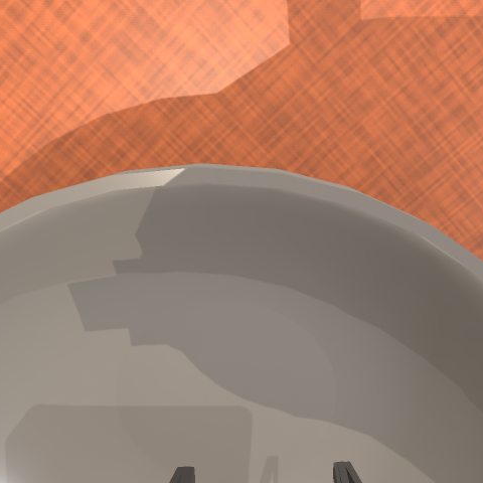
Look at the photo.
The lateral correction needed for the bowl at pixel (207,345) is to the left.
Distance from the claw tips to the spot at pixel (289,253) is estimated at 2.5 inches.
To grasp the spot at pixel (173,171), the jaws have to slide left.
Along the tool axis, the bowl sits beyond the tool tip by 2.4 inches.
In the wrist view, the vertical jog that puts the tool tip in line with the spot at pixel (173,171) is 2.6 inches up.
